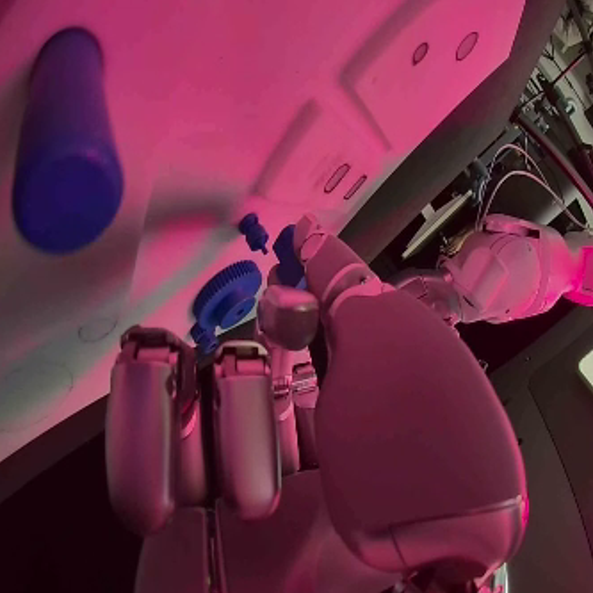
Prompt: Tell me the distance between the blue gear at pixel (228,291) and the surface at (542,433). (in cm)
Response: 230.9

Prompt: How far is the surface at (544,401) located from the surface at (497,341) (cm)?
Response: 96.1

Prompt: How far does the camera sit from the blue gear at pixel (228,291) (cm)?
Response: 17.6

